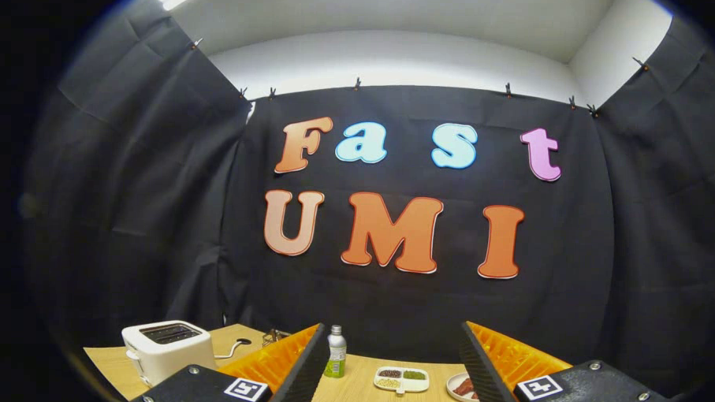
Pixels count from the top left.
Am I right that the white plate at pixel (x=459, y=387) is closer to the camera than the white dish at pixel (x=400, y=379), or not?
Yes
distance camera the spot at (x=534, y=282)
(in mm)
733 mm
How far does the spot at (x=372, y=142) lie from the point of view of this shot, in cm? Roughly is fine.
114 cm
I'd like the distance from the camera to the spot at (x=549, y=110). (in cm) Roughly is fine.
99 cm
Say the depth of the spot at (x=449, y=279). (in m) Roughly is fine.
0.84 m
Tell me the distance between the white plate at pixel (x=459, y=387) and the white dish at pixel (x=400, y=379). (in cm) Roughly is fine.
17 cm
